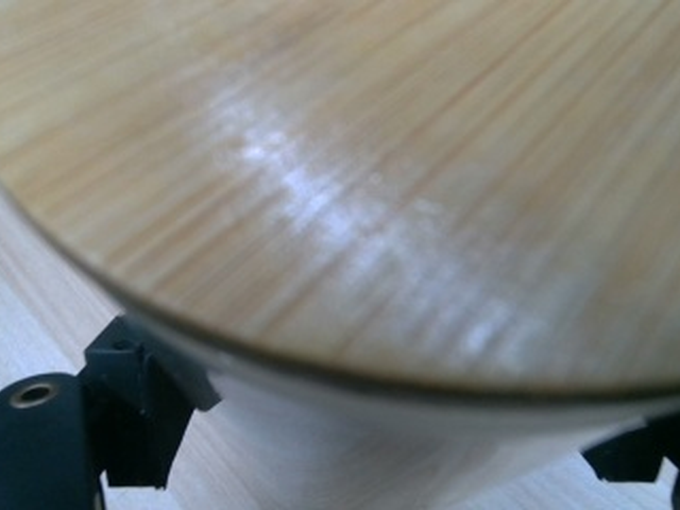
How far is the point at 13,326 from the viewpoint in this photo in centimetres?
21.0

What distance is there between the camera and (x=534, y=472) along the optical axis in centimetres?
18.6

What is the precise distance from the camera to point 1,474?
0.053m

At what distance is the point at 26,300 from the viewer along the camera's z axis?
0.715ft

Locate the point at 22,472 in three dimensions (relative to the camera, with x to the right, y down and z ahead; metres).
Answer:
(-0.038, 0.026, 0.053)

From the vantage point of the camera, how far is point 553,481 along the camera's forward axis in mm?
185

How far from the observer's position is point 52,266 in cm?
22.9

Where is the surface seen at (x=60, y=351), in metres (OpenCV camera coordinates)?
(-0.128, 0.044, 0.205)

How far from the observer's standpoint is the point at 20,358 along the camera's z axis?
0.202 meters

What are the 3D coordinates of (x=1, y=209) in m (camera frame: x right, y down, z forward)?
(-0.189, -0.025, 0.247)

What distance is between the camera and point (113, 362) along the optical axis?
7.3 centimetres

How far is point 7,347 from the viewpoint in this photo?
205 millimetres
